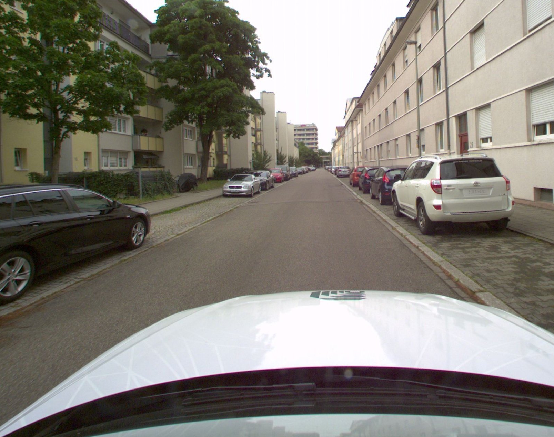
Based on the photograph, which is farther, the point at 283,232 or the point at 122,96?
the point at 122,96

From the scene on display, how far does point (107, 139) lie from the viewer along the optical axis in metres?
26.2

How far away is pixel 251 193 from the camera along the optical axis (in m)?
20.1

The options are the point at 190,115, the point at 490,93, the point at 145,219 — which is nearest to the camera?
the point at 145,219

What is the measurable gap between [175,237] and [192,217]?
3646 mm

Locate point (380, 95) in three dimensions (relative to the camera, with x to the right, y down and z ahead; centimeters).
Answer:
(1004, -1178, 3016)

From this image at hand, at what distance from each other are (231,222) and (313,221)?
8.64ft

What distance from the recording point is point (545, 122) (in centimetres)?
780

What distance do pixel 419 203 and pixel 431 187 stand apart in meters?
0.66

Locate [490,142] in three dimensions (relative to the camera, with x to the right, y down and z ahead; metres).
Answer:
(7.68, -2.63, 10.78)

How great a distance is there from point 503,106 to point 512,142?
1281 millimetres

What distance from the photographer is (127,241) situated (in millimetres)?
7681

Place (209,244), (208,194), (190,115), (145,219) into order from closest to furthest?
(209,244), (145,219), (208,194), (190,115)

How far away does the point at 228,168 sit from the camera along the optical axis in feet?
139

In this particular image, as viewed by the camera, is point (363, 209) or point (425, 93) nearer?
point (363, 209)

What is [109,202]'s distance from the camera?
7.10m

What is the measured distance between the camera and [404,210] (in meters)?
8.59

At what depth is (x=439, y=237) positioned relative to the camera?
6.45 metres

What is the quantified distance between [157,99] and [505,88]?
1190 inches

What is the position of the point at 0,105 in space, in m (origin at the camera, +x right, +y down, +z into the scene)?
(-10.46, -4.38, 14.22)

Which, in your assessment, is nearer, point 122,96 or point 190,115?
point 122,96

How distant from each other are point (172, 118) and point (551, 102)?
26.9 m

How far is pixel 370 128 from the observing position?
127 feet
